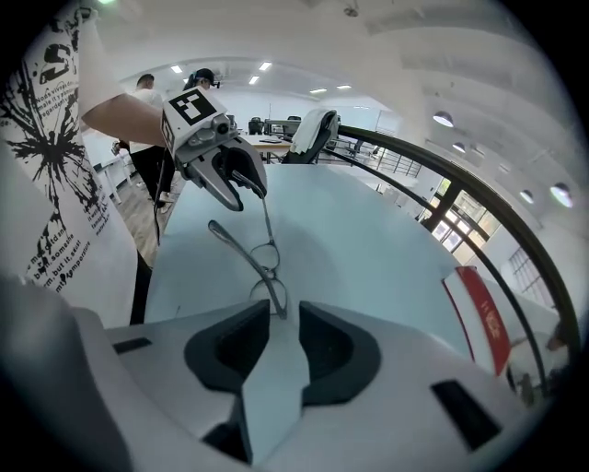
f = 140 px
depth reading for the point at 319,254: 27 cm.
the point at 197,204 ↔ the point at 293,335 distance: 39 cm.
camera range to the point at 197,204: 34 cm.
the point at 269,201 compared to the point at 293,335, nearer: The point at 293,335.
